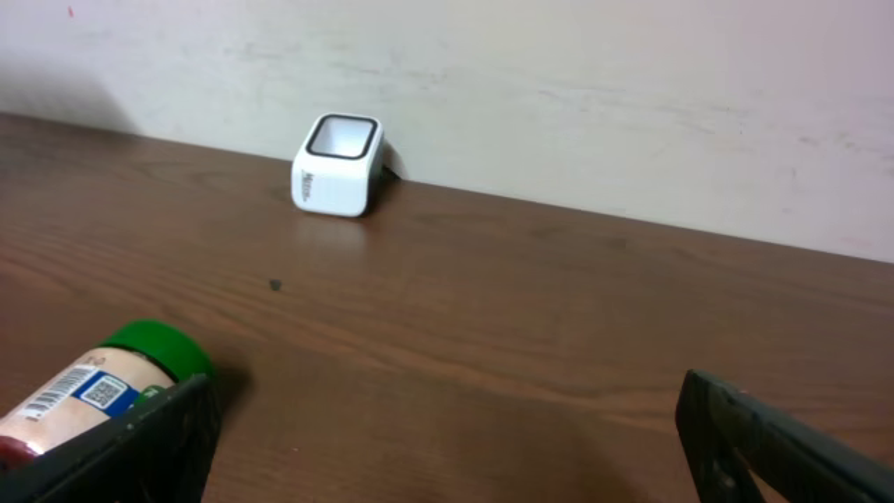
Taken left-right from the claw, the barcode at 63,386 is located 0.177 meters left.
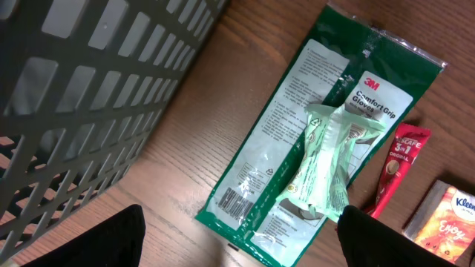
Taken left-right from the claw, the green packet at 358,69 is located 0.131 meters right.
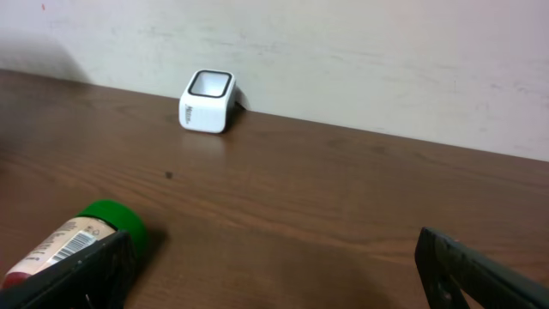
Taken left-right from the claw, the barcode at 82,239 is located 0.149 meters left.
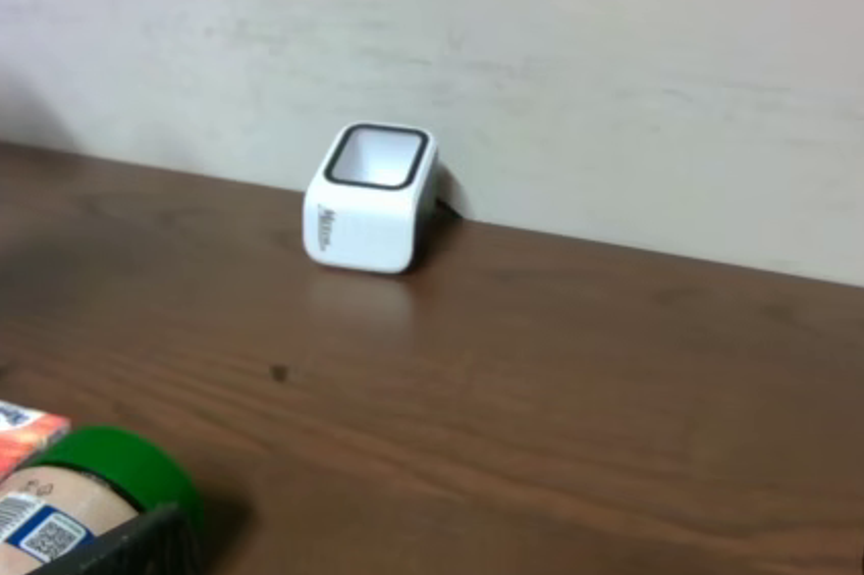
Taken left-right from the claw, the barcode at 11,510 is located 0.168 meters left.
